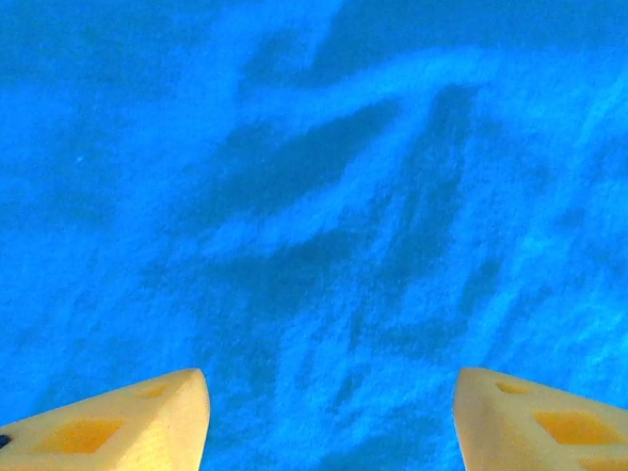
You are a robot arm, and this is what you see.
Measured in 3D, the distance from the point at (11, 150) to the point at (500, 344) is 136 mm.
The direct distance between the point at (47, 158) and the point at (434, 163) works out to 95 mm.
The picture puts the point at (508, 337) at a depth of 116 mm.
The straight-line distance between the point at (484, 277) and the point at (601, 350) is 43 mm.
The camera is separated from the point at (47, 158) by 102 mm.
